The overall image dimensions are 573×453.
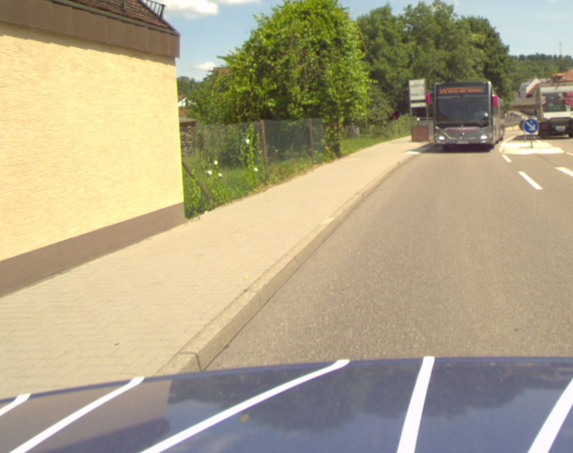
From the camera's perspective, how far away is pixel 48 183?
5.34 meters

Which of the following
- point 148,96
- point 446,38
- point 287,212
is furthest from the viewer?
point 446,38

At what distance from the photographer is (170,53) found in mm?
6817

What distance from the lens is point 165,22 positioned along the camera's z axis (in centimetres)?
763

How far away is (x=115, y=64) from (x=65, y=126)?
1017 millimetres

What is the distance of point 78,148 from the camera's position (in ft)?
18.6

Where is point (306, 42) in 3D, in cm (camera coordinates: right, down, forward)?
(60, -602, 1589)

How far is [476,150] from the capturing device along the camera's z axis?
21.1 m

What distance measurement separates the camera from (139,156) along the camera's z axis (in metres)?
6.52

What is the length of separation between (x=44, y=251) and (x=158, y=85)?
8.13 feet

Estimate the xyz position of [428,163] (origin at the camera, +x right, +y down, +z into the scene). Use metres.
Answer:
(4.93, -2.06, 16.44)

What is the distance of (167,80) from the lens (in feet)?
22.6

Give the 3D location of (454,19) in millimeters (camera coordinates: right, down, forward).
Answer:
(18061, -22264, 48008)

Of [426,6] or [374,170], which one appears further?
[426,6]

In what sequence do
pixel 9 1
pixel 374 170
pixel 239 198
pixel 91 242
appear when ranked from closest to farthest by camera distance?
1. pixel 9 1
2. pixel 91 242
3. pixel 239 198
4. pixel 374 170

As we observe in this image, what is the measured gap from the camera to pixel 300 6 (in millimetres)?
16174

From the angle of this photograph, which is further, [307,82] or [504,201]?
[307,82]

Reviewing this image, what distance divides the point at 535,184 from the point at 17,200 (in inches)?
373

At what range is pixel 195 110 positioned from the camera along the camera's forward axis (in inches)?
2097

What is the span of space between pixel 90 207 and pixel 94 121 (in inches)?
35.1

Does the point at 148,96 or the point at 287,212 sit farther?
the point at 287,212

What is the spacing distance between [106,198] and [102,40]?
5.56 feet

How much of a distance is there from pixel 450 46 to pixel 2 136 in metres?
49.8
